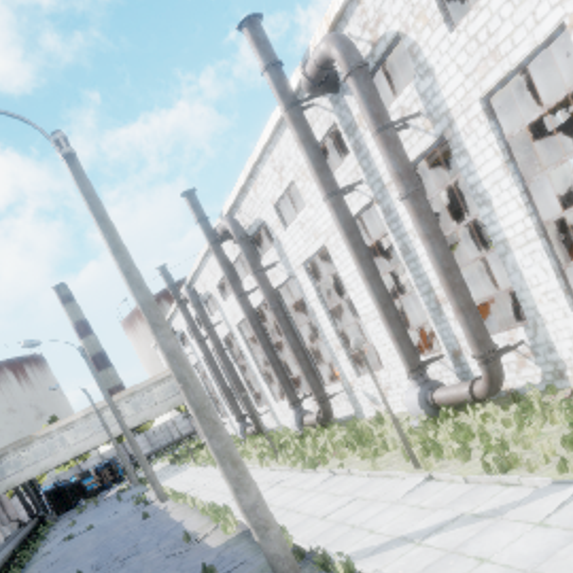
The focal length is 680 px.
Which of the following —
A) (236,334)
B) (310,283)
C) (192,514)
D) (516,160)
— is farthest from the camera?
(236,334)

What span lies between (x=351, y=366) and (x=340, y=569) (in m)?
17.7

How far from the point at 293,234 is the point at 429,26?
12.4 meters

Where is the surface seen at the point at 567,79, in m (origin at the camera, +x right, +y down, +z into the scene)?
(14.54, -10.15, 36.72)

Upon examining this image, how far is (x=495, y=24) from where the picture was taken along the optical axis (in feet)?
48.5

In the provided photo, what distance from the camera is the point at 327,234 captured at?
25284 millimetres

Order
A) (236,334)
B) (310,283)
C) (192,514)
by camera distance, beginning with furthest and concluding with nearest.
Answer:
1. (236,334)
2. (310,283)
3. (192,514)

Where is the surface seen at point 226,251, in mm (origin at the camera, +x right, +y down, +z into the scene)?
(-2991, -1427, 36814)

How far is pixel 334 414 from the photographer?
3225cm

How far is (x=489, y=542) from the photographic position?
921cm

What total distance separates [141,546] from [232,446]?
14247mm

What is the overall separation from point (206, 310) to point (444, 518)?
1407 inches

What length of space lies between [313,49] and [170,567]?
1508 cm

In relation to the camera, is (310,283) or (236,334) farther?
(236,334)

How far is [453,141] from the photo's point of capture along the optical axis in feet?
56.4

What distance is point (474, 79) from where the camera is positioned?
1583 centimetres

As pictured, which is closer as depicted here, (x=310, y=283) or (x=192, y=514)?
(x=192, y=514)

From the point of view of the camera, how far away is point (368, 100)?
1775 cm

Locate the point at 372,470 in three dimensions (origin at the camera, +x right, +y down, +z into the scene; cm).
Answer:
(233, 499, 1756)

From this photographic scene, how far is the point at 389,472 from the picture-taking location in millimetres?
15990

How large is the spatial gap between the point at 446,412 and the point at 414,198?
20.8 ft

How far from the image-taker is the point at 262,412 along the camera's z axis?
4437 cm
